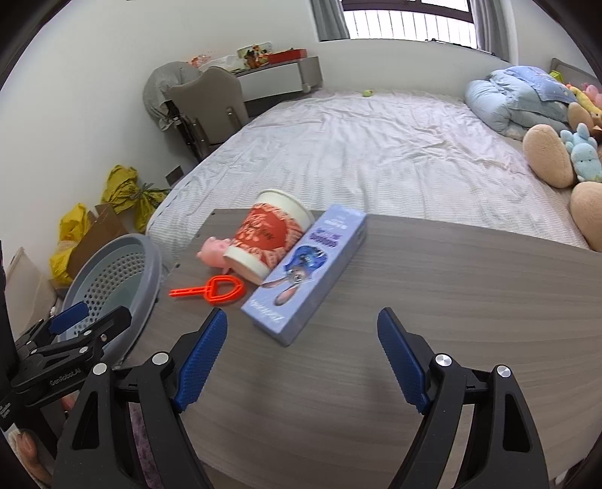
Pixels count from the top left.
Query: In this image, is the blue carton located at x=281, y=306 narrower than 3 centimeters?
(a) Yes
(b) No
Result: (b)
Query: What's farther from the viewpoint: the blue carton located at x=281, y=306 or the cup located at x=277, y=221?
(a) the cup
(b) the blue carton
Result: (a)
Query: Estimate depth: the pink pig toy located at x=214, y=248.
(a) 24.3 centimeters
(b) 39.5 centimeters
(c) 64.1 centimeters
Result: (a)
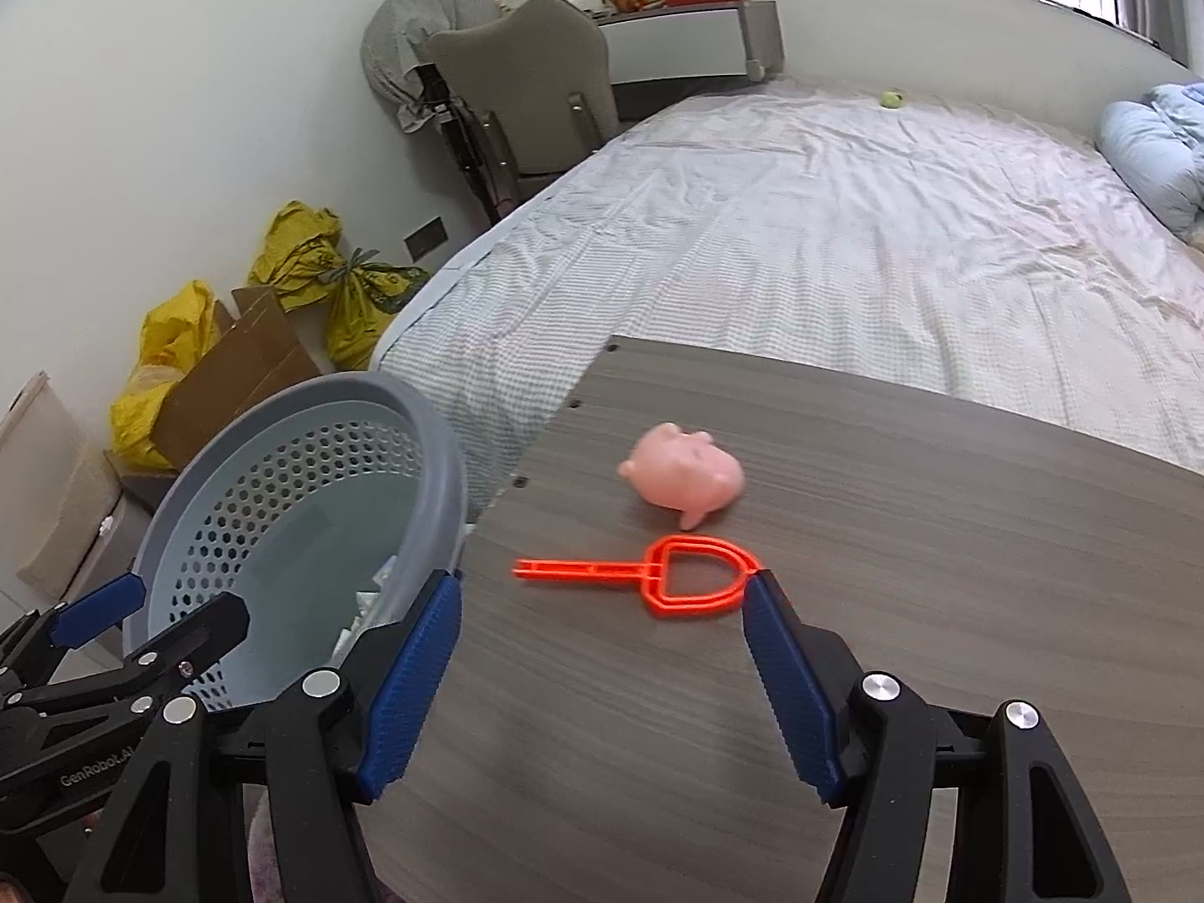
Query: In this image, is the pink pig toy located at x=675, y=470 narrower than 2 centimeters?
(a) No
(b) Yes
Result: (a)
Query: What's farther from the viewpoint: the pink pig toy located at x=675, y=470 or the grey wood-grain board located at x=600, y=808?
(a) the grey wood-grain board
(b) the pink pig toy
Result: (b)
